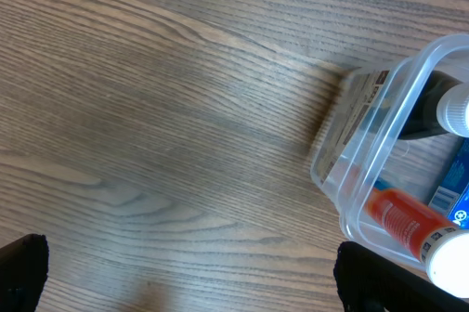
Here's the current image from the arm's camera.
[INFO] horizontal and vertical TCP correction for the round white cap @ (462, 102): 14.1 cm to the right; 2.5 cm up
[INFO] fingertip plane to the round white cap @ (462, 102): 7.7 cm
